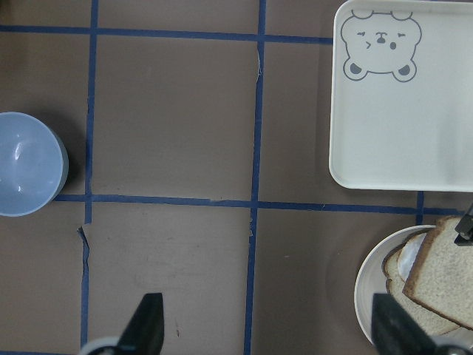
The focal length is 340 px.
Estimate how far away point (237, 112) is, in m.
0.49
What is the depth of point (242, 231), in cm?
49.7
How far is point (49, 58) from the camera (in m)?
0.49
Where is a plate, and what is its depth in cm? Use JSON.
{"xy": [370, 282], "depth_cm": 49.6}
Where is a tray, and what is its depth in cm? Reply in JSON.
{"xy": [401, 121], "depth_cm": 49.4}
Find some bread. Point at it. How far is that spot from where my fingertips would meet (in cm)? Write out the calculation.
Where the fingertips would meet: pixel (264, 301), depth ≈ 16.0 cm
Bread: pixel (439, 282), depth ≈ 45.7 cm
Forward = object depth - fingertip depth = 45.7 - 16.0 = 29.7 cm
Right of the fingertips ≈ 25.6 cm
Down from the fingertips ≈ 8.4 cm
Straight-line distance = √(forward² + right² + down²) = √(29.7² + 25.6² + 8.4²) = 40.1 cm
